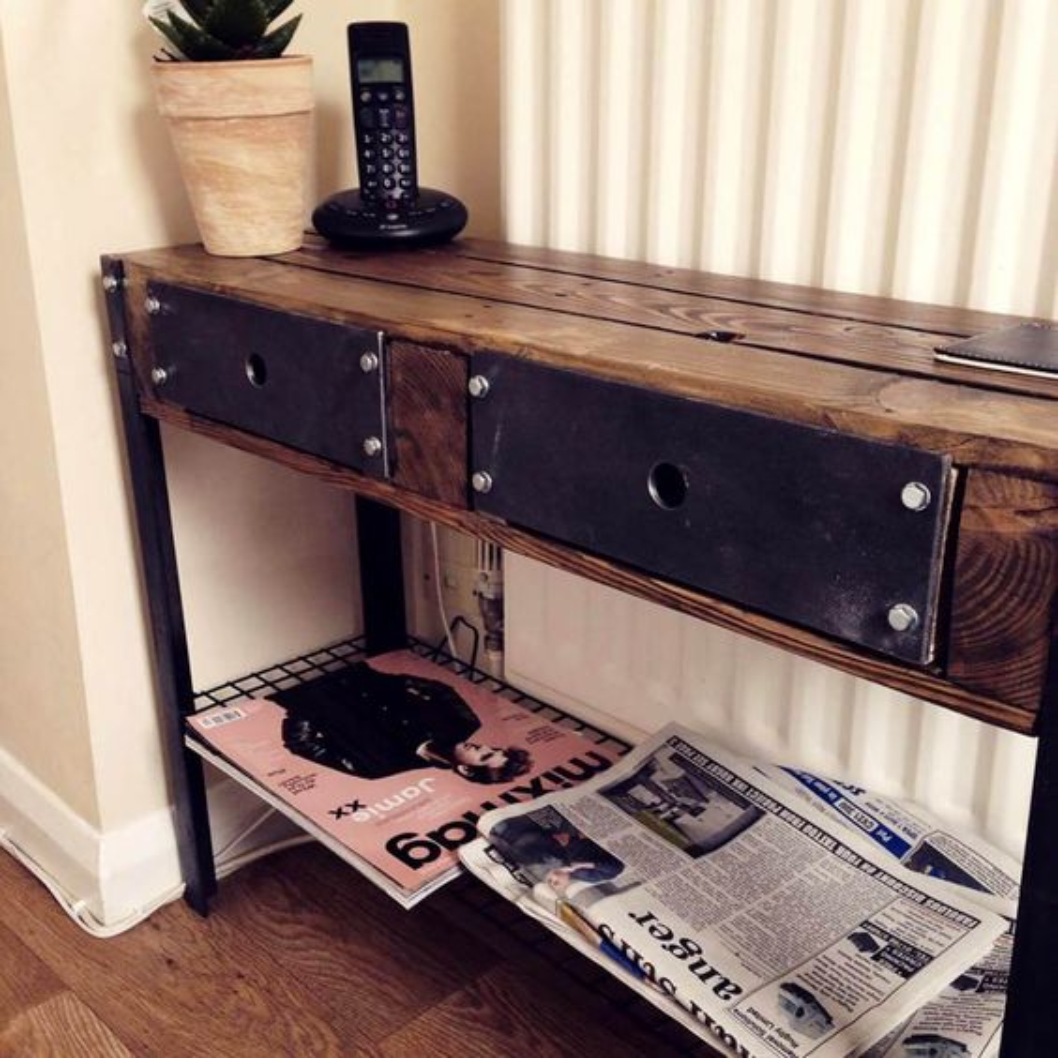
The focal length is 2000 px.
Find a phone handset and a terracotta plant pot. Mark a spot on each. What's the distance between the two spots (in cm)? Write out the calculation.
Phone handset: at (385, 154), depth ≈ 144.8 cm
Terracotta plant pot: at (242, 149), depth ≈ 139.3 cm
Difference across the image ≈ 9.6 cm
Depth difference = 144.8 - 139.3 = 5.5 cm
Distance = sqrt(difference across the image^2 + depth difference^2) = sqrt(9.6^2 + 5.5^2) = 11.1 cm
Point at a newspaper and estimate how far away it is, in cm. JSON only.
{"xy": [736, 899], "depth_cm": 132.6}
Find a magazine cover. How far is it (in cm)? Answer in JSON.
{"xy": [394, 760], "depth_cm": 152.7}
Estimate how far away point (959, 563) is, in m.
1.01
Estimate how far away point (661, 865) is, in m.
1.36
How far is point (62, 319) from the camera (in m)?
1.48
